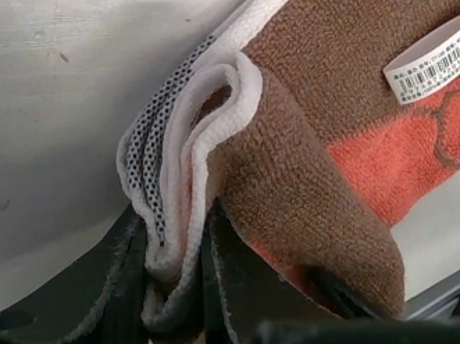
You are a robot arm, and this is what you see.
Q: Where along the depth axis is the brown terry towel @ [317, 153], counting from the camera (centimetres)?
A: 14.6
Q: Forward distance along the tool axis, fingertips to the small white label @ [456, 45] (centimetres)?
A: 4.1
Q: By how much, and which way, is the small white label @ [456, 45] off to the side of the gripper (centimetres)? Positive means right.
A: +8.2
Q: The gripper must shift which way to line up with the brown terry towel @ [317, 153], left or right?
A: right
